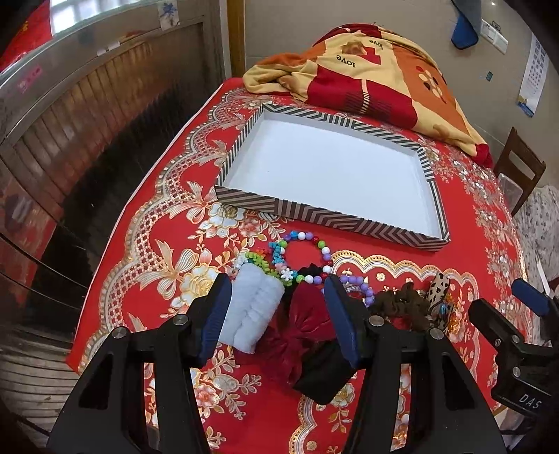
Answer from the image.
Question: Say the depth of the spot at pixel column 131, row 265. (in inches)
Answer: 9.2 inches.

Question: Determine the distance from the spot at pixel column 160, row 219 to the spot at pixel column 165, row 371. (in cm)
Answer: 25.8 centimeters.

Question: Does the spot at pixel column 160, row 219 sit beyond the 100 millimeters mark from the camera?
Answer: Yep.

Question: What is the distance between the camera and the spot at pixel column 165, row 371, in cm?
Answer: 5.0 centimeters.

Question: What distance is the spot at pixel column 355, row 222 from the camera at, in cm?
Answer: 24.4 centimeters.

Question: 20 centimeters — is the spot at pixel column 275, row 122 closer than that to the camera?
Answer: Nope.

